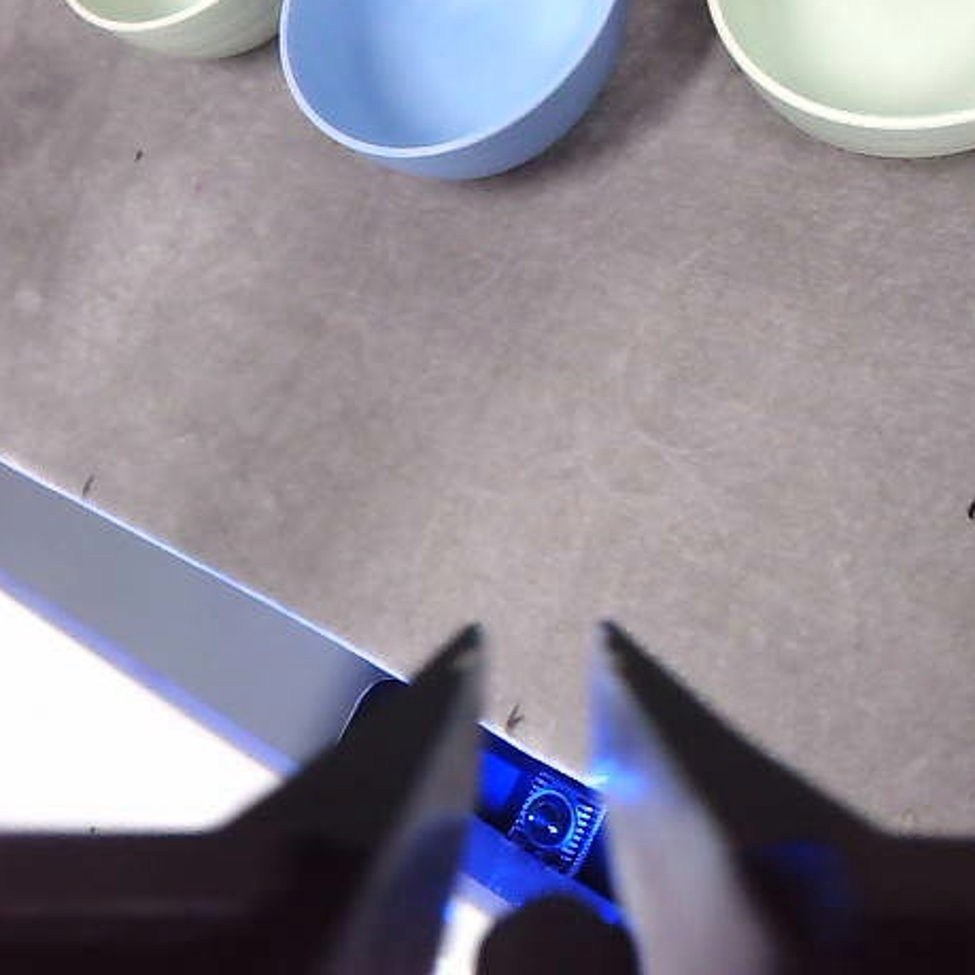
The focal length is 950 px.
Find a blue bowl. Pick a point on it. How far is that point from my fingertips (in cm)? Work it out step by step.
Where the fingertips would meet: at (540, 646), depth ≈ 13.4 cm
Blue bowl: at (447, 66), depth ≈ 40.1 cm
Ahead = object depth − fingertip depth = 40.1 − 13.4 = 26.7 cm
Right of the fingertips ≈ -3.9 cm
Down from the fingertips ≈ -19.1 cm
Straight-line distance = √(ahead² + right² + down²) = √(26.7² + (-3.9)² + (-19.1)²) = 33.1 cm
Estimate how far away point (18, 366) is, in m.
0.448
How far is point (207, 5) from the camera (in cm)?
38.6
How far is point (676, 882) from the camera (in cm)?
10.5
